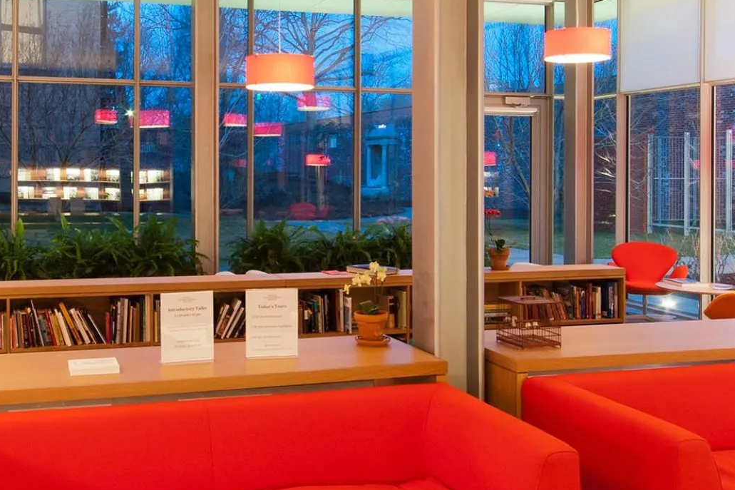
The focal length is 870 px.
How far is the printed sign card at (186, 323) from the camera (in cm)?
353.3
